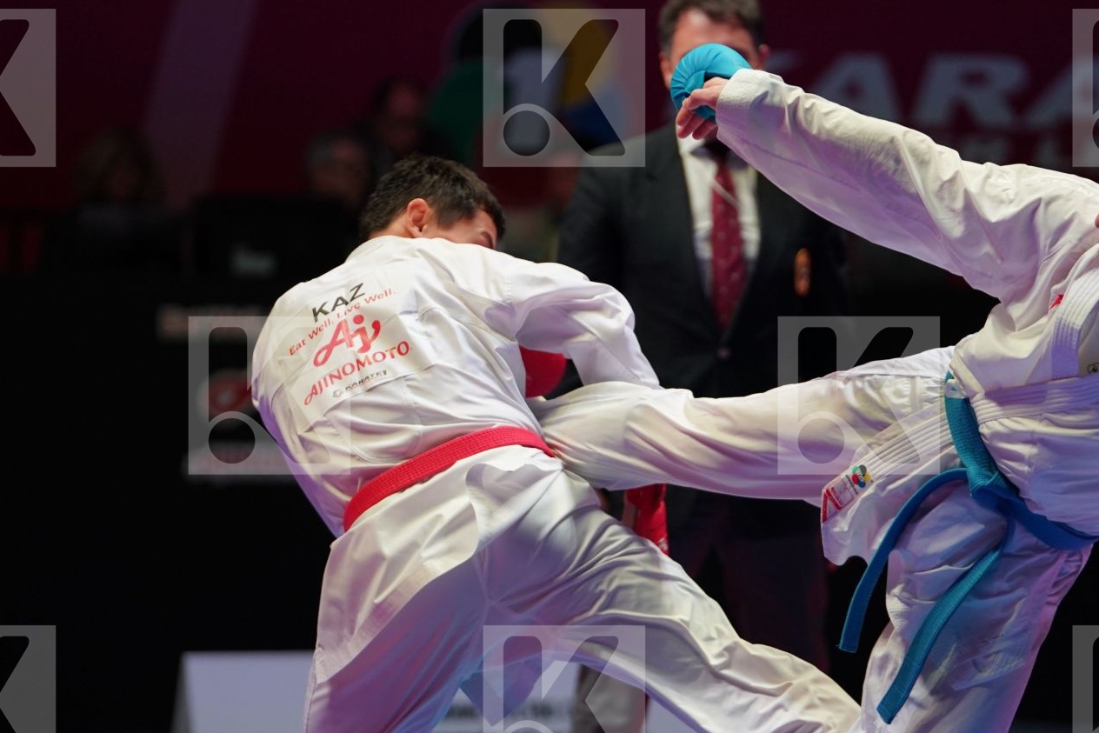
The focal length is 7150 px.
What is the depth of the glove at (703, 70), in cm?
940.0
